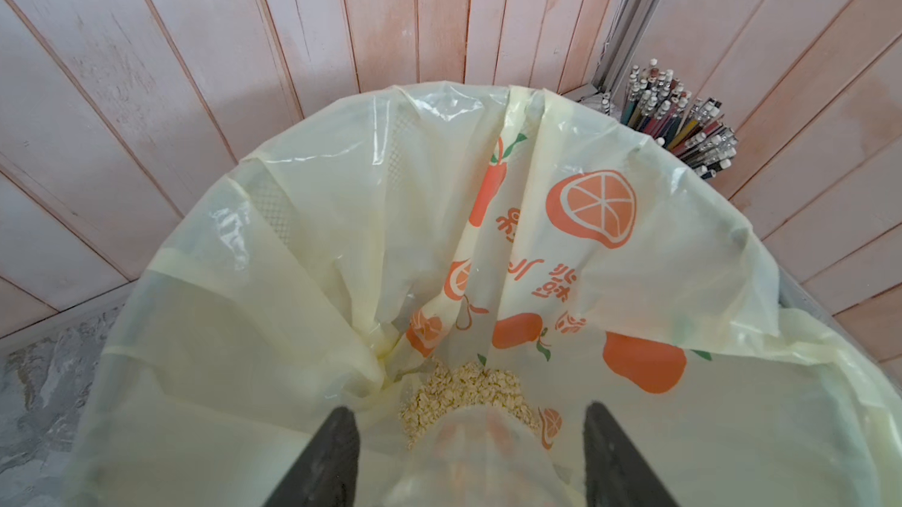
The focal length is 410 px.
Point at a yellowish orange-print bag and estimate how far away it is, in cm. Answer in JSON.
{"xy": [458, 223], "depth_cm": 25.9}
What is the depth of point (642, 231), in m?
0.218
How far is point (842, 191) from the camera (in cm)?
47.9
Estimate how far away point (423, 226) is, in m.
0.253
